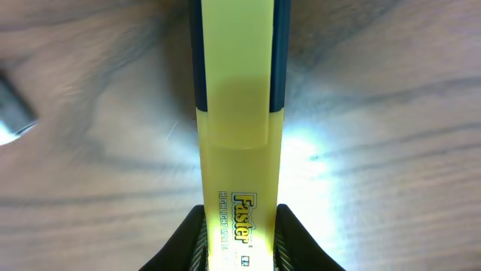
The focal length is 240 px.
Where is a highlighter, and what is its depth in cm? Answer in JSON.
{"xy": [239, 27], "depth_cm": 6.1}
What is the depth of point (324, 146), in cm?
11.1
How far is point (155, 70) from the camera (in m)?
0.097
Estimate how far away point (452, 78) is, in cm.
9.4
